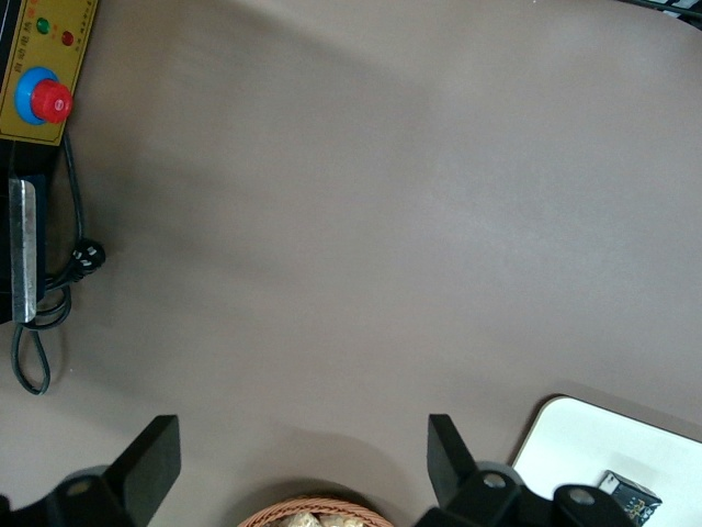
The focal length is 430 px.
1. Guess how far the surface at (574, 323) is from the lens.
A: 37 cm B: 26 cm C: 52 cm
C
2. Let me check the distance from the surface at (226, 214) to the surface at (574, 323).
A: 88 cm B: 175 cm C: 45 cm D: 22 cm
C
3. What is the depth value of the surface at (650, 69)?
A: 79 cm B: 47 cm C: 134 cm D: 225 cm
B
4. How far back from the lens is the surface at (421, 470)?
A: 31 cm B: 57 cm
B
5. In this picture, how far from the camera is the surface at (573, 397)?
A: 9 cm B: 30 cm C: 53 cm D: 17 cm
C
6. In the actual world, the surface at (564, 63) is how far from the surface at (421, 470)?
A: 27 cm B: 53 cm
B
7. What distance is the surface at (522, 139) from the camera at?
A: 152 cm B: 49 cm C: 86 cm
B
